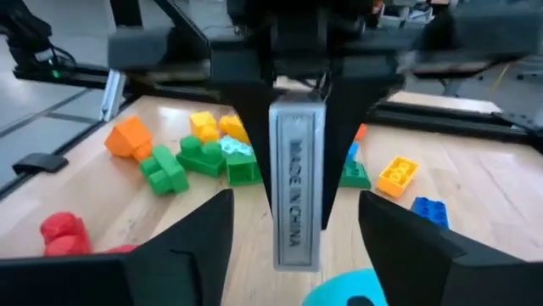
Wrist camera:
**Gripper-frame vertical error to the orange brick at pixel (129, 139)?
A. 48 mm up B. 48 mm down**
B

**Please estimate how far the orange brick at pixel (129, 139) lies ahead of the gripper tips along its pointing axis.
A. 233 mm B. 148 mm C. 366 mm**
A

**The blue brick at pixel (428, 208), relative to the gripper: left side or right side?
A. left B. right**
B

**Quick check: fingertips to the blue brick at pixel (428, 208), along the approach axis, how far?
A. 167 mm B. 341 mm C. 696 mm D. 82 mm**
A

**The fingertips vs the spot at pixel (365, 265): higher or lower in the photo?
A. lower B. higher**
B

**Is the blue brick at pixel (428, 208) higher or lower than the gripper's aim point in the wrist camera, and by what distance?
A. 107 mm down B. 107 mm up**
A

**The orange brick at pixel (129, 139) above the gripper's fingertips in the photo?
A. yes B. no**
A

